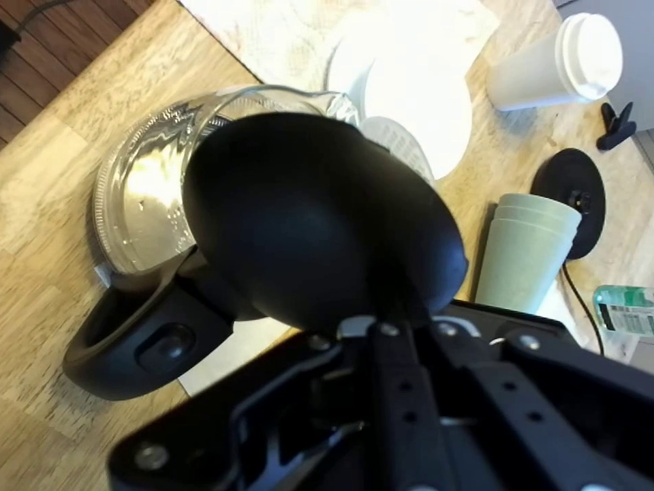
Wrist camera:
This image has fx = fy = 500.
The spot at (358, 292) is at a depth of 0.170 m.
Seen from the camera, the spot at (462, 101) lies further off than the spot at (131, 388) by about 0.284 m.
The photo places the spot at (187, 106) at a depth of 0.353 m.
